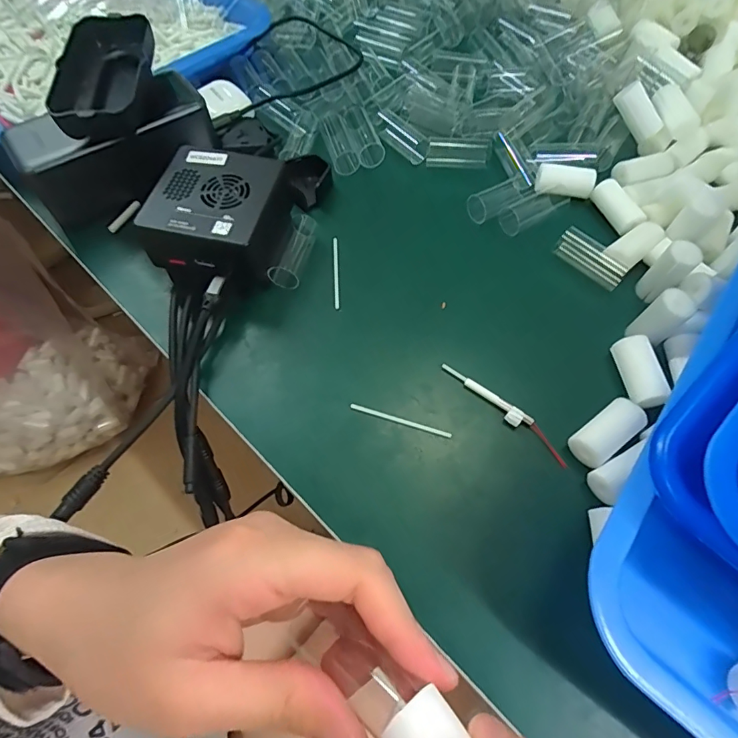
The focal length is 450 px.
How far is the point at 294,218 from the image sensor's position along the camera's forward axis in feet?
1.036

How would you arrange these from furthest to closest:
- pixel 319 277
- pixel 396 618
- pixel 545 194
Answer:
pixel 545 194
pixel 319 277
pixel 396 618

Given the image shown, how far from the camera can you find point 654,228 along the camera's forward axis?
0.314 metres

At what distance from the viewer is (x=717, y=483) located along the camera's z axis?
0.183 metres

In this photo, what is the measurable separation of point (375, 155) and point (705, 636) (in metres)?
0.359

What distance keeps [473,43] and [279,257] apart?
1.069ft

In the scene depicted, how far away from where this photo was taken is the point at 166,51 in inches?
16.14

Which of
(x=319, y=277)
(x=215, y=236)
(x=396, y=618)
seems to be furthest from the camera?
(x=319, y=277)

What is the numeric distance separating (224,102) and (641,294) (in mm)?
346

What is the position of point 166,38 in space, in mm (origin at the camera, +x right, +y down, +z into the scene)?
(-188, -308, 421)

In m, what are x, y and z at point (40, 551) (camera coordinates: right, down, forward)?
(-0.136, 0.076, 0.186)

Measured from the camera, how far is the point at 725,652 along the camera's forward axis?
0.196 metres

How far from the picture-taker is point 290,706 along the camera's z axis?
0.432 feet

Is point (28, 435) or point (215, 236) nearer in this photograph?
point (215, 236)

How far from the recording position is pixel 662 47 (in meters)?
0.384

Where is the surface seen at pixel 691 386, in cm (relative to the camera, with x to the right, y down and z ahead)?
(14.9, 0.8, 20.8)

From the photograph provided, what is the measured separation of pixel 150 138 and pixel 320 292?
16.7 cm

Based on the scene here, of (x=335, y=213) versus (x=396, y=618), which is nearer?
(x=396, y=618)

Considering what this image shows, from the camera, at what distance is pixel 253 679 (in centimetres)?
13.5

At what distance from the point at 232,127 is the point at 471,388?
275 mm

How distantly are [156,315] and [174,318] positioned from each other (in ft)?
0.053

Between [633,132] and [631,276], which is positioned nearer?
[631,276]

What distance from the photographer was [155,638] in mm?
135
